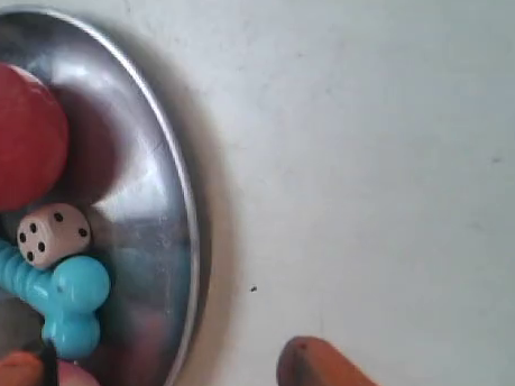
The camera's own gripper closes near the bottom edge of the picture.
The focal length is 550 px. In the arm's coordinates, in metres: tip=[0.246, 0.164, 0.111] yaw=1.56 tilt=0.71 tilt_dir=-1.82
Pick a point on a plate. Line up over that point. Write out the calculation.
Plate: at (149, 212)
Where the gripper would land: (383, 272)
Offset right in the picture ≈ -0.110 m
Offset up in the picture ≈ 0.012 m
Picture right, in the arm's axes = (cos(yaw), sin(yaw)) = (cos(1.56), sin(1.56)) = (0.011, 1.000)
Picture up, in the arm's axes = (-sin(yaw), cos(yaw)) = (-1.000, 0.011)
Move = offset right × picture right + offset up × picture up = -0.110 × (0.011, 1.000) + 0.012 × (-1.000, 0.011) = (-0.013, -0.110) m
Goal = tip + move = (0.246, 0.164) + (-0.013, -0.110) = (0.233, 0.054) m
Length of the move = √((-0.013)² + (-0.110)²) = 0.111 m
Lined up before the move (within 0.02 m)? 0.111 ≥ 0.02, so no
